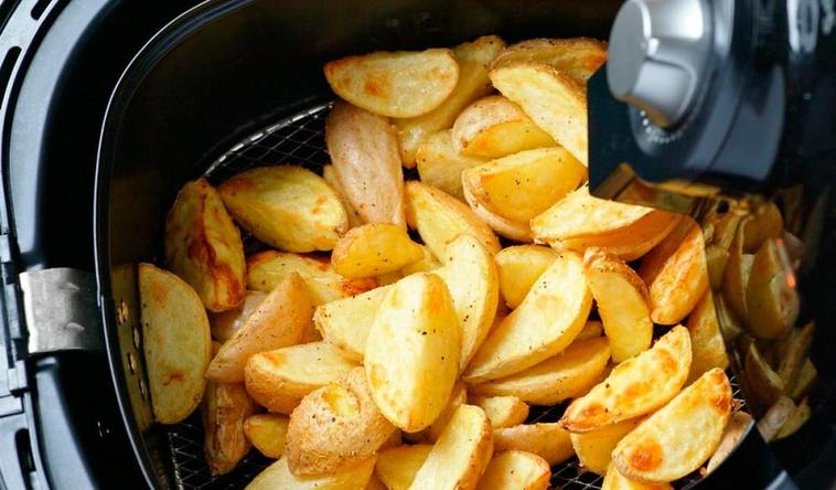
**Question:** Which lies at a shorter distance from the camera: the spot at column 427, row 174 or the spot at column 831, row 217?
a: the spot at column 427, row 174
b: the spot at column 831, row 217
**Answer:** b: the spot at column 831, row 217

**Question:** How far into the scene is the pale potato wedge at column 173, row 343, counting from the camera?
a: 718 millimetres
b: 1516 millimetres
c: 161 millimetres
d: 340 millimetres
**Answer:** a: 718 millimetres

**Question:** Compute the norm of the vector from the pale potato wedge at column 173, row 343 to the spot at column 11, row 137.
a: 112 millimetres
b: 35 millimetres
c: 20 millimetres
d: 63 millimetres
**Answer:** a: 112 millimetres

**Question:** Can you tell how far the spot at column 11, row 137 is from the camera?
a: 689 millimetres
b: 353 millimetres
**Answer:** a: 689 millimetres

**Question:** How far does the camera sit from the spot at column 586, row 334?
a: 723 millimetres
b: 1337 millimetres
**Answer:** a: 723 millimetres

